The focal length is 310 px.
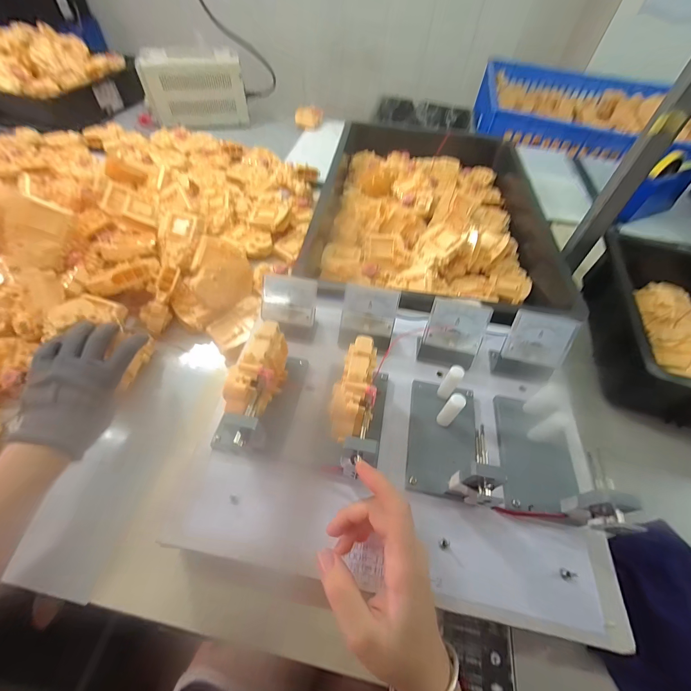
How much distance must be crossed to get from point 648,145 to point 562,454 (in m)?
0.446

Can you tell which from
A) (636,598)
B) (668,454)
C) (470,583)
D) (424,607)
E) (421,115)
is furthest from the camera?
(421,115)

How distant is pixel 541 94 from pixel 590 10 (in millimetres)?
925

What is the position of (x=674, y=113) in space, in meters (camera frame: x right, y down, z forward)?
(0.420, -0.297, 0.390)

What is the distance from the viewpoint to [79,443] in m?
0.312

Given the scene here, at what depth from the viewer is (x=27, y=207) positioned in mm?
420

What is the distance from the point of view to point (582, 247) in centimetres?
54.0

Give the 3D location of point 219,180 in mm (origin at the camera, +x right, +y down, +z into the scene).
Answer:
(-281, -367, 679)

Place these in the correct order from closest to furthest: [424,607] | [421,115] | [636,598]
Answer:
1. [424,607]
2. [636,598]
3. [421,115]

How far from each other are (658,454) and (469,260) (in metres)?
0.378

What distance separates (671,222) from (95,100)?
1582 mm

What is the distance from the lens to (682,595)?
0.282 m

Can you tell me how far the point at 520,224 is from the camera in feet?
2.125

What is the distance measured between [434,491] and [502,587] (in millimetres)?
87

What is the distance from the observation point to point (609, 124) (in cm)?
115.4

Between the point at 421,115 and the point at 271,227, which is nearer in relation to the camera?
the point at 271,227

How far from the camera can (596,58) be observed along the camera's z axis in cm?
140.1

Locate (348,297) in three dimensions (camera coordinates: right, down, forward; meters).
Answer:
(0.003, -0.056, 0.362)

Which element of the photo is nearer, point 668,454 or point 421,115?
point 668,454

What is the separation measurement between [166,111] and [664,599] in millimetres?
1309

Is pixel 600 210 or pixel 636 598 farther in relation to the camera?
pixel 600 210

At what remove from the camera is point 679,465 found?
0.406 metres

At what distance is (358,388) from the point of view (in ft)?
0.875
